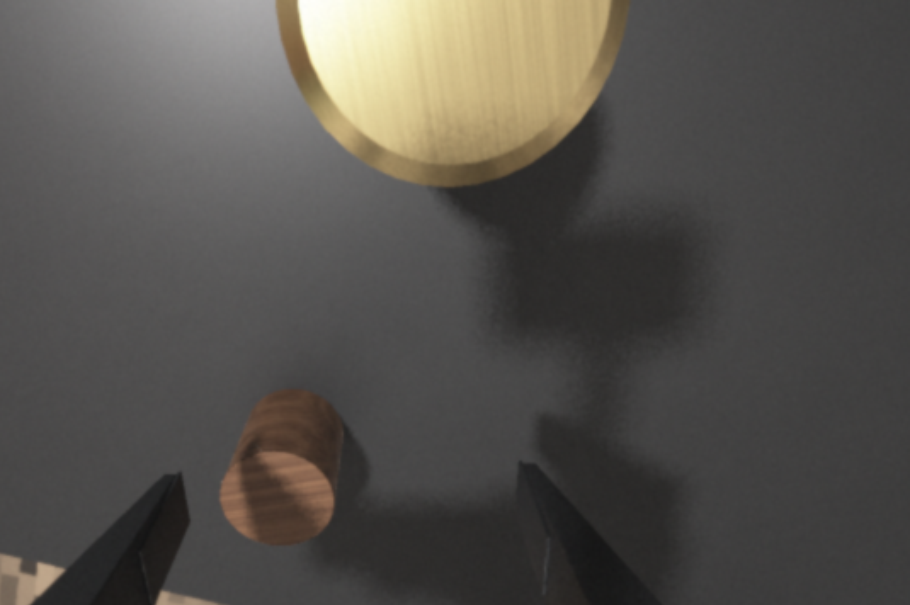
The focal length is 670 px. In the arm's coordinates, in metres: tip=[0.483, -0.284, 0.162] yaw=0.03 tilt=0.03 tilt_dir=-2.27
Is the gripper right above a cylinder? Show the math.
Cylinder: pixel (284, 469)
Spot straight below the gripper: (364, 361)
Gap right in the image ≈ -0.026 m
Gap up in the image ≈ -0.018 m
Image right, in the arm's axes = (cos(yaw), sin(yaw)) = (cos(0.03), sin(0.03)) = (1.000, 0.030)
Image up, in the arm's axes = (-sin(yaw), cos(yaw)) = (-0.030, 1.000)
Move = gap right * image right + gap up * image up = -0.026 * (1.000, 0.030) + (-0.018) * (-0.030, 1.000) = (-0.025, -0.019) m
Target = tip + move = (0.483, -0.284) + (-0.025, -0.019) = (0.458, -0.303) m
Length of the move = sqrt((-0.025)^2 + (-0.019)^2) = 0.031 m
Lined up (within 0.02 m)? 0.031 >= 0.02, so no
